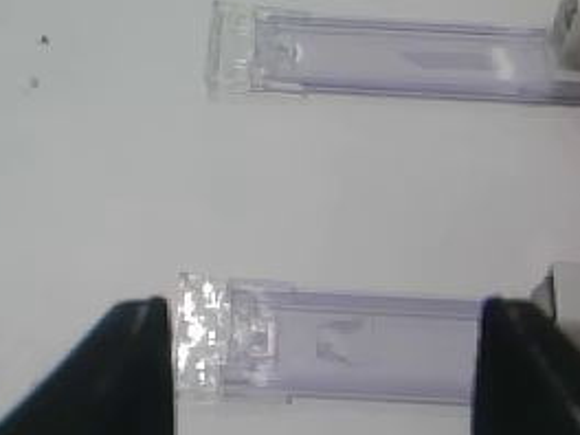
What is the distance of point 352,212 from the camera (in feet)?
1.190

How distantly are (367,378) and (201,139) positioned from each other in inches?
4.03

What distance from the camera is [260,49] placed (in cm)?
39.5

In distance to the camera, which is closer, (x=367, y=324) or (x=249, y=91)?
(x=367, y=324)

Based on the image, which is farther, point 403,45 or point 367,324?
point 403,45

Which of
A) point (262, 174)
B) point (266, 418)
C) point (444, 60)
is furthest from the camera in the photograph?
point (444, 60)

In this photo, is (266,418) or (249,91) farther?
(249,91)

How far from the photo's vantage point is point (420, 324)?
342 millimetres

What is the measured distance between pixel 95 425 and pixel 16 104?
0.307m

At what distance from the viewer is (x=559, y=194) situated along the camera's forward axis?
36.8cm

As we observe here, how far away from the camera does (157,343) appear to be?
108mm

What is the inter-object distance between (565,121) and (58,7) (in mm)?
193

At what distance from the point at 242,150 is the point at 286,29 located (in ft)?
0.184

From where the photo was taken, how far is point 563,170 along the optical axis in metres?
0.373

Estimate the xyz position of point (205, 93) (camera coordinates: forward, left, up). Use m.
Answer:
(0.385, 0.031, 0.045)

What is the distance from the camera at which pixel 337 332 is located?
34.1cm

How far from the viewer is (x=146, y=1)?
406mm

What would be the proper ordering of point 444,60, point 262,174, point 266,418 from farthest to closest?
point 444,60 → point 262,174 → point 266,418

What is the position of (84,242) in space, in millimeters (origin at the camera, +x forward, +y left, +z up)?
(355, 67, -8)

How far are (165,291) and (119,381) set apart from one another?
251 millimetres

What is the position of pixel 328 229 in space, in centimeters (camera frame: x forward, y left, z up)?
(35.9, -1.3, -0.4)

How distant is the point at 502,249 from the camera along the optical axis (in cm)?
35.7
